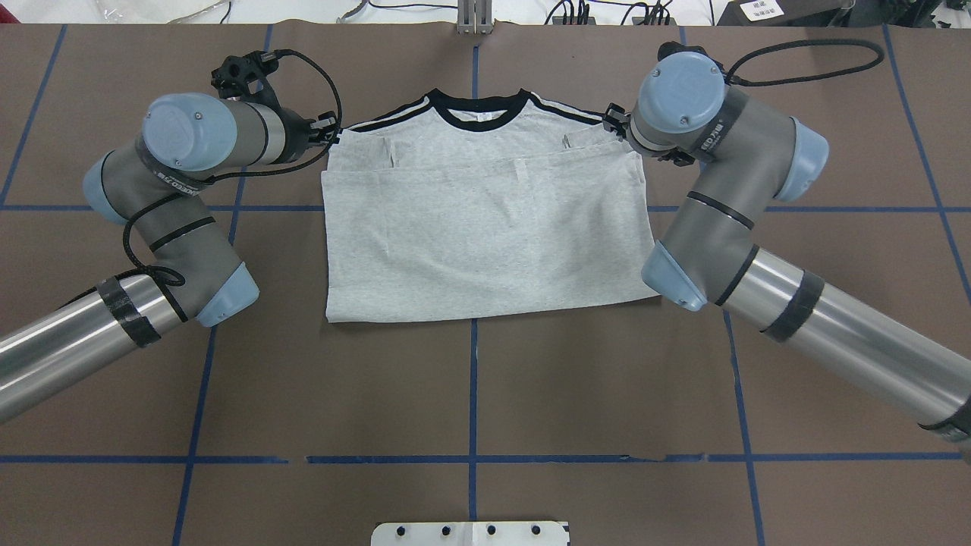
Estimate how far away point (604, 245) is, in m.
0.857
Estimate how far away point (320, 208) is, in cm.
89.2
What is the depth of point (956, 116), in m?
0.980
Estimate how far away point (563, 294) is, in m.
0.825
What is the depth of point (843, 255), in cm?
87.7
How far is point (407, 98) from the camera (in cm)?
97.9
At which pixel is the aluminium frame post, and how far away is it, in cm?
(473, 17), 99.2 cm
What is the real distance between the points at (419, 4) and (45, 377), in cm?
102.6
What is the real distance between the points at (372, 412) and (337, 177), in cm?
39.4
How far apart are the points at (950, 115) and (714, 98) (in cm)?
79.9
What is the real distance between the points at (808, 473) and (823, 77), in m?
0.731
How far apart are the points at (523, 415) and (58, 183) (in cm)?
86.6
